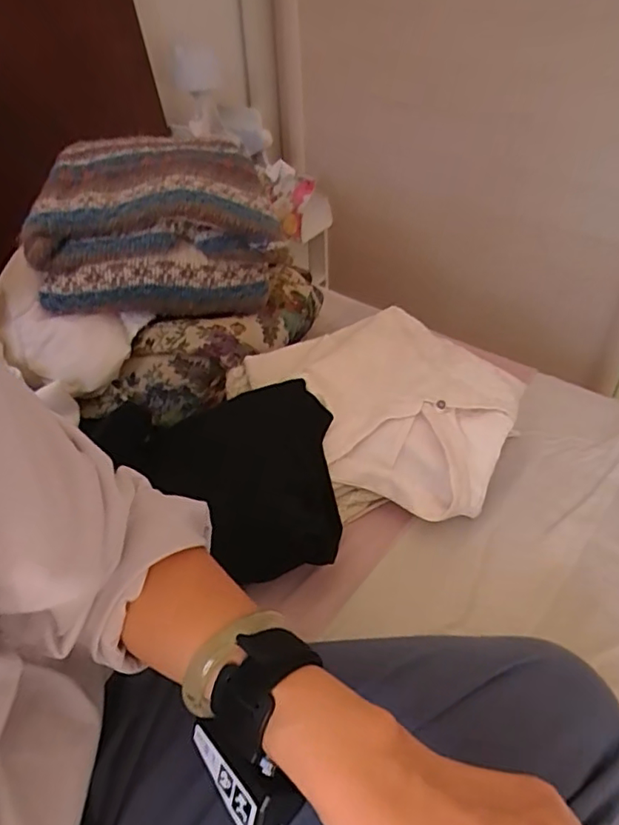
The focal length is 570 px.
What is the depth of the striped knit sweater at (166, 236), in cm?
67.9
